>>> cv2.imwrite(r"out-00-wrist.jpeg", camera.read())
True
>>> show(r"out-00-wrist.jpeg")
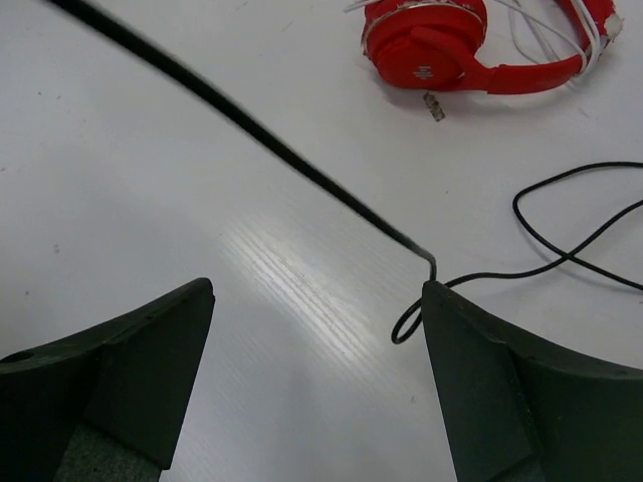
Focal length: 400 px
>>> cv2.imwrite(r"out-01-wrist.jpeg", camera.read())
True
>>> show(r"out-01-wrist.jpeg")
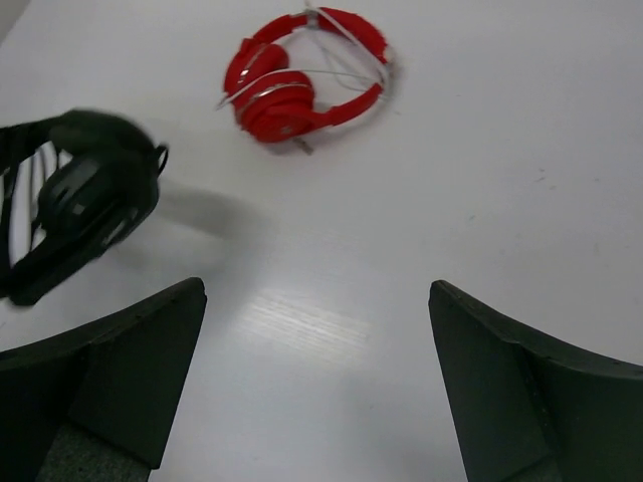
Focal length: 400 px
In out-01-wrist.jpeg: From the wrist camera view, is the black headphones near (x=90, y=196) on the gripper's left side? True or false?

True

